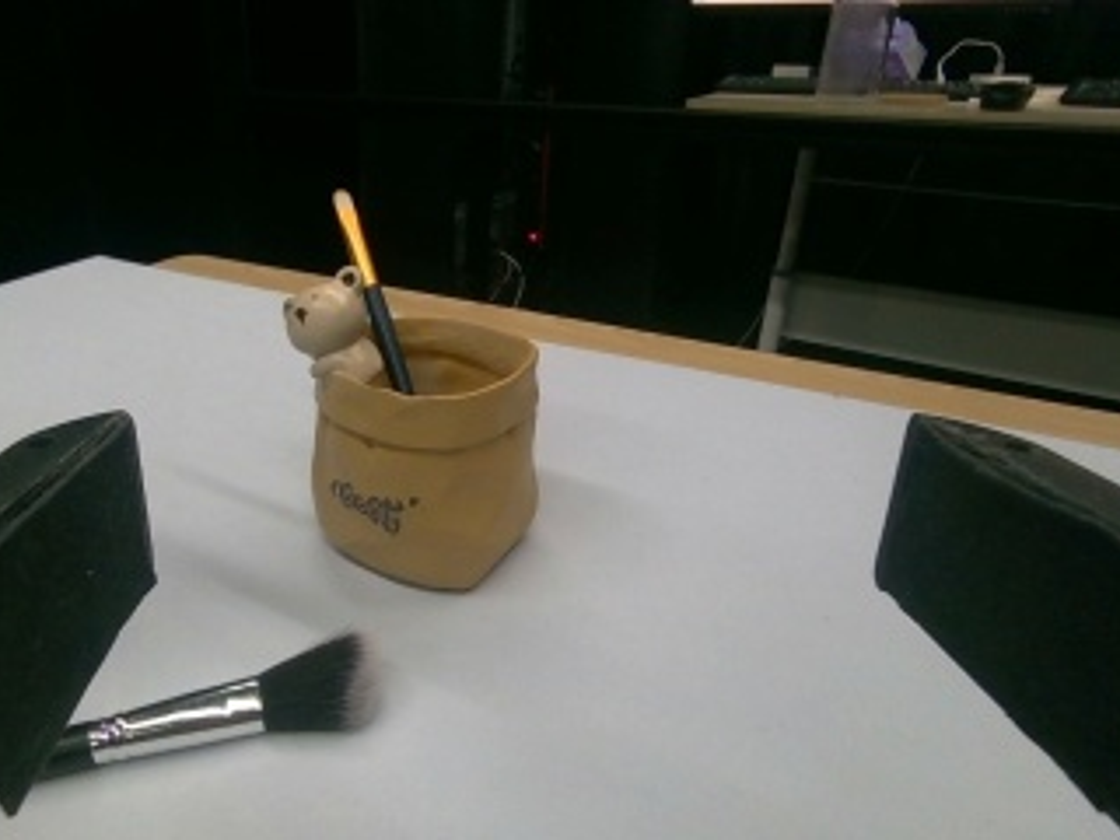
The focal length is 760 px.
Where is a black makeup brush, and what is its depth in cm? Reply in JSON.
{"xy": [309, 694], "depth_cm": 21.2}
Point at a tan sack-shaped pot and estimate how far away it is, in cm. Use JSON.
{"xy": [421, 460], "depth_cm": 24.3}
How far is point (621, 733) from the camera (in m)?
0.213
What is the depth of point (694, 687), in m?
0.227
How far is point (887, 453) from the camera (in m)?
0.348
